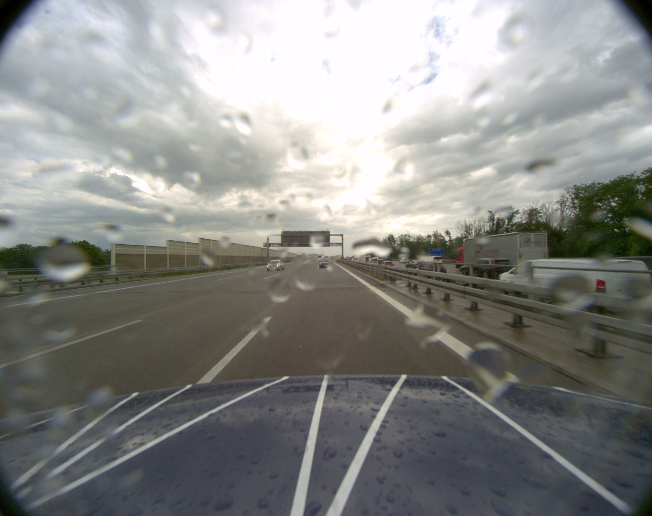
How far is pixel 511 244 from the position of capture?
69.5 ft

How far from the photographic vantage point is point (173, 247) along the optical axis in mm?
33041

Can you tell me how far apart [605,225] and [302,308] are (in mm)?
60622

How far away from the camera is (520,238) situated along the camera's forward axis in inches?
793

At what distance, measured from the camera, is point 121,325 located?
625 cm

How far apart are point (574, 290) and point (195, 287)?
1890cm

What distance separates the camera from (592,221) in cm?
4673

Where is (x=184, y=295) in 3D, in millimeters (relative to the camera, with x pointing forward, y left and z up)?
(11271, 7036, -1720)

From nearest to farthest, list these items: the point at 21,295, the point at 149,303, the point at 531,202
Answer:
1. the point at 149,303
2. the point at 21,295
3. the point at 531,202

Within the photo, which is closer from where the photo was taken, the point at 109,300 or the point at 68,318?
the point at 68,318

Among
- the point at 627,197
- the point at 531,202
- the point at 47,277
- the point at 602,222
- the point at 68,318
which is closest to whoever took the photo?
the point at 68,318

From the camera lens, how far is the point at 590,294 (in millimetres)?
8134

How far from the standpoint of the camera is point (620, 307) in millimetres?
7732

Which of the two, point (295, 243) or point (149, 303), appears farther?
point (295, 243)

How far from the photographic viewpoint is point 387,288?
11127 mm

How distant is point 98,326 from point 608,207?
66.0 metres

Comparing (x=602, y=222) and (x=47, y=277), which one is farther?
(x=602, y=222)

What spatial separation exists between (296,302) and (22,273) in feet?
60.8

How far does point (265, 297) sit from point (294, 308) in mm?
3024

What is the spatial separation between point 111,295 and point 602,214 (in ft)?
222

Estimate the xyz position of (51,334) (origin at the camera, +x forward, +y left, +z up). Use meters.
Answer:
(5.61, 6.76, -1.81)

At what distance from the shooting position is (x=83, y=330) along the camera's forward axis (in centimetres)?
578

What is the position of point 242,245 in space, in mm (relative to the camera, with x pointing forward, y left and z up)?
(59473, 22122, 3949)
